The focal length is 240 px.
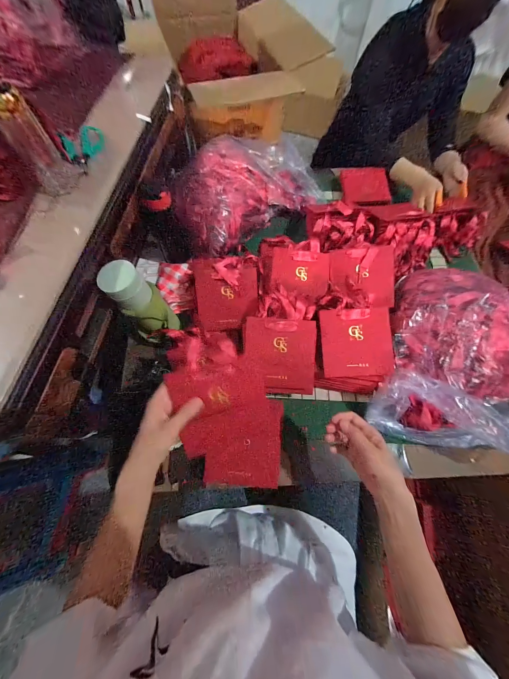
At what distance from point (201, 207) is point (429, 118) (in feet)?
2.95

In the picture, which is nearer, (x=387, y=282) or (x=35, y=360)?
(x=35, y=360)

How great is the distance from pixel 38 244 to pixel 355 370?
1.994 ft

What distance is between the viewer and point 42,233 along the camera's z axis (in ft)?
1.30

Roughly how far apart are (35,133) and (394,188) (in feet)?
2.96

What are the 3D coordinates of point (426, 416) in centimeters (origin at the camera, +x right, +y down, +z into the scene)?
(35.2, 15.9, 49.4)

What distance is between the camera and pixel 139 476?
33.5 centimetres

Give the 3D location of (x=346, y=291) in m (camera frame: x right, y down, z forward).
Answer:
(0.208, -0.108, 0.542)

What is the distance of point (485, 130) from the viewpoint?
839mm

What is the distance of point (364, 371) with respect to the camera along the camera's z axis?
1.617 ft

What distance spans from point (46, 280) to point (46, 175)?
0.19m

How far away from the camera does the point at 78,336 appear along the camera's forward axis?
0.40 metres

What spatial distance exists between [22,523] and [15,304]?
655mm

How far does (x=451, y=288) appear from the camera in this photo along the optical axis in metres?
0.51

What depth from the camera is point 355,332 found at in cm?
49.4

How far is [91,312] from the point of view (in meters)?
0.42

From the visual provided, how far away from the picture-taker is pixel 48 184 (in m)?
0.41

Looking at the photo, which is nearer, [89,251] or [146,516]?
[146,516]

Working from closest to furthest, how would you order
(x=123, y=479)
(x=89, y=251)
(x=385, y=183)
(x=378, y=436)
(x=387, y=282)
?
(x=123, y=479), (x=378, y=436), (x=89, y=251), (x=387, y=282), (x=385, y=183)

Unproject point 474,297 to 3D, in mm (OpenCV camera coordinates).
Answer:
(433, -82, 473)

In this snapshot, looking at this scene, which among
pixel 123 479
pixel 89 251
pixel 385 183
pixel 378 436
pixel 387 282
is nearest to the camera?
pixel 123 479

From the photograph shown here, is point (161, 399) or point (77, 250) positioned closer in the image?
point (161, 399)

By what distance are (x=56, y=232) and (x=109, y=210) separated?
9.7cm
